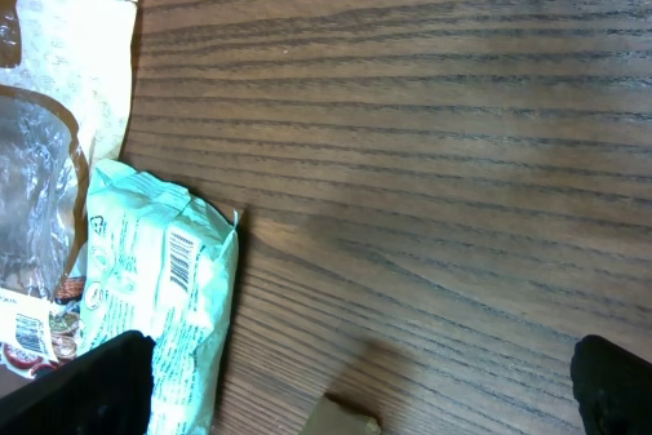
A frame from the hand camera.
Seen from the camera, does reaching the brown paper snack pouch from its right put the hand between the teal packet at (x=163, y=249) and the brown paper snack pouch?

Yes.

Taking image rows numbered from the bottom, is the row of the teal packet at (x=163, y=249) minus the row of the brown paper snack pouch positive or negative?

Negative.

If I want a cropped picture showing the brown paper snack pouch without the teal packet at (x=163, y=249), should I cut from the left or right side?

Right.

Compared with the brown paper snack pouch, does the teal packet at (x=163, y=249) have more room between it and the photo's top edge?

Yes.

